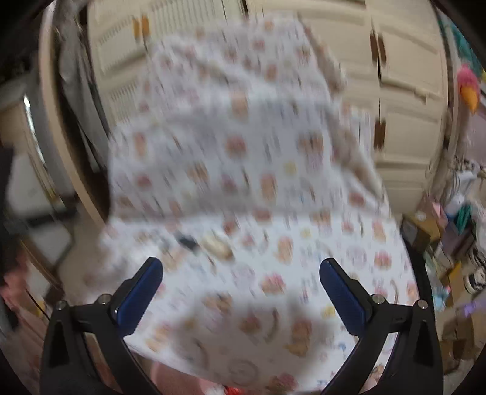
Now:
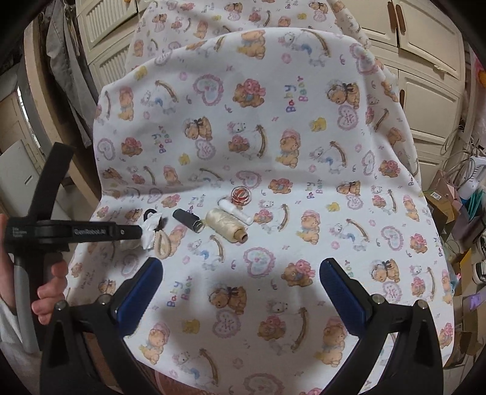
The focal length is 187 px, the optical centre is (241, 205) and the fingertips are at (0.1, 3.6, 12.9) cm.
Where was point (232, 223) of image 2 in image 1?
[222, 246]
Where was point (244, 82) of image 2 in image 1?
[232, 136]
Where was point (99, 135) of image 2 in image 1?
[117, 170]
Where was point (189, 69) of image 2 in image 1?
[191, 124]
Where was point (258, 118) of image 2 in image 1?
[243, 164]
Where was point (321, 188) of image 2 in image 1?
[296, 218]
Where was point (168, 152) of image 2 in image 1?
[173, 188]
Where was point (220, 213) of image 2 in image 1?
[213, 238]
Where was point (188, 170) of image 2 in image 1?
[188, 202]
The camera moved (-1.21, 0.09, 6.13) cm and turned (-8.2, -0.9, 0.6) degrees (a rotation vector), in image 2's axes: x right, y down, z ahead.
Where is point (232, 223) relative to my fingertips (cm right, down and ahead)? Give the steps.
Same point in image 1: (222, 246)
Lens distortion: small
Without the rotation = (222, 246) rotated by (8.2, 0.9, -0.6) degrees = (226, 219)
Disparity in x = 226 − 232 = -6 px, too small to triangulate
Estimated depth ≈ 20.1 cm
Right of the camera = (x − centre x) × depth / focal length = (232 − 241) × 20.1 / 187 = -1.0 cm
Down from the camera = (y − centre y) × depth / focal length = (223 − 205) × 20.1 / 187 = 1.9 cm
From the fingertips = (right, down, depth) − fingertips = (-1.0, 1.9, 20.1) − (0.1, 3.6, 12.9) = (-1.1, -1.7, 7.2) cm
Is that point where the fingertips would close? no
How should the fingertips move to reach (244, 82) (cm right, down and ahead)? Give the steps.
Same point in image 1: (232, 136)
Lens distortion: too large to triangulate
Estimated depth ≈ 15.5 cm
Right of the camera ≈ 0.3 cm
Down from the camera ≈ -12.0 cm
From the fingertips = (right, down, depth) − fingertips = (0.3, -12.0, 15.5) − (0.1, 3.6, 12.9) = (0.2, -15.6, 2.6) cm
Is that point where the fingertips would close? no
